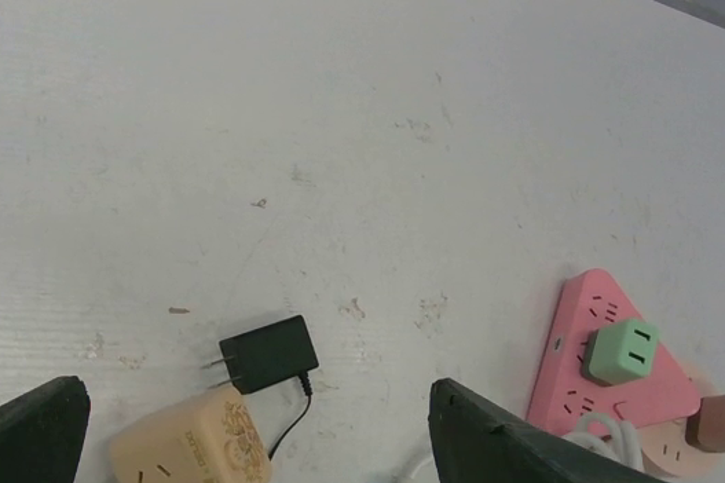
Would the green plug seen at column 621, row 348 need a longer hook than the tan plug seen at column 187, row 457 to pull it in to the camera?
yes
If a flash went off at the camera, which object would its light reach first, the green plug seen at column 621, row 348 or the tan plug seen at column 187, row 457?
the tan plug
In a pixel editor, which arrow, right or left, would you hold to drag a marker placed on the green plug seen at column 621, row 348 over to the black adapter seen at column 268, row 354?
left
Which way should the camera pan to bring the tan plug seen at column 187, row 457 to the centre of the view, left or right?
left
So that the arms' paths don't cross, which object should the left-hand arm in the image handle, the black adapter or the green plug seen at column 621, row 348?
the black adapter
